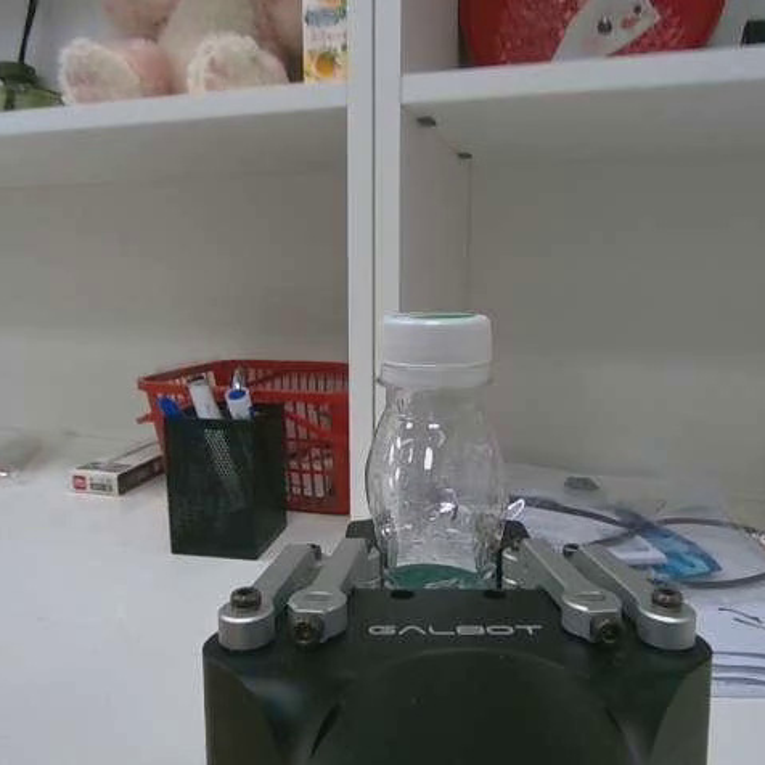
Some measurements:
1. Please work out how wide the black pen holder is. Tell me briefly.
0.091 metres
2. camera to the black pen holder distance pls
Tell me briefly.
Roughly 0.479 metres from the viewpoint.
